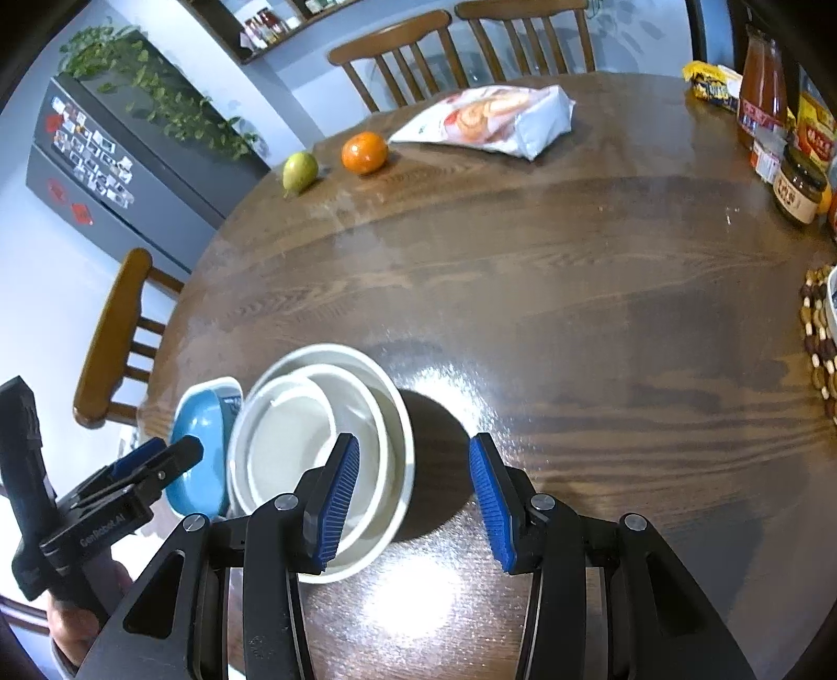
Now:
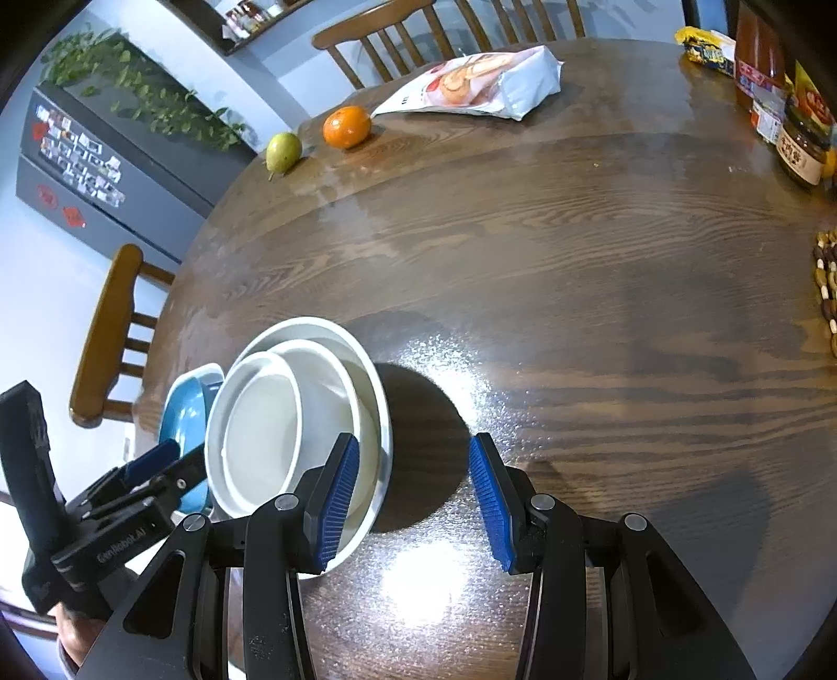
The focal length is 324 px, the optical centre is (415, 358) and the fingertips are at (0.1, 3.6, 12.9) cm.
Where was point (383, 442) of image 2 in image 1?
[406, 464]
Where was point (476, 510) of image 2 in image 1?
[481, 523]
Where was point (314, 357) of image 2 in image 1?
[339, 382]
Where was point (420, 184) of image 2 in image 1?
[436, 219]
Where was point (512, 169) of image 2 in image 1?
[522, 209]
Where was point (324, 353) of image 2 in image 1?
[350, 378]
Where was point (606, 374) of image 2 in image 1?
[599, 406]
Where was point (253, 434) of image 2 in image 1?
[281, 450]
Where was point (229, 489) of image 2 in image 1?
[256, 501]
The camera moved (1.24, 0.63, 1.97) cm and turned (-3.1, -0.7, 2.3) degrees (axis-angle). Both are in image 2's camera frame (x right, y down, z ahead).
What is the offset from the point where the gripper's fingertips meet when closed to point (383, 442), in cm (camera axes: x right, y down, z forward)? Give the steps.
In image 1: (406, 464)
Lens distortion: small
Corrected for the turn = (406, 464) rotated by (3.1, 0.7, -2.3) degrees = (414, 445)
Disparity in x = 414 - 383 = 31 px
Pixels from centre = 414 - 415 = -1 px
Depth = (focal length * move right - pixels from centre * move ahead) / disparity = (324 * 1.24 - (-1) * 1.97) / 31 = (401.76 - (-1.97)) / 31 = 403.73 / 31 = 13.0 cm
Right of the camera = (x - centre x) * depth / focal length = (383 - 415) * 13.0 / 324 = -1.3 cm
Down from the camera = (y - centre y) * depth / focal length = (442 - 358) * 13.0 / 324 = 3.4 cm
Offset = (right, down, depth) - fingertips = (-1.3, 3.4, 13.0) - (0.1, 3.6, 12.9) = (-1.4, -0.2, 0.1) cm
Between the fingers? yes
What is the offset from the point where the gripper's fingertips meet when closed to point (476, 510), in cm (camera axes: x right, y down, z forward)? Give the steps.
In image 1: (481, 523)
Lens distortion: too large to triangulate
Depth by eye ≈ 15.1 cm
Right of the camera ≈ 3.1 cm
Down from the camera ≈ 7.8 cm
Offset = (right, down, depth) - fingertips = (3.1, 7.8, 15.1) - (0.1, 3.6, 12.9) = (3.0, 4.2, 2.2) cm
Between the fingers? no
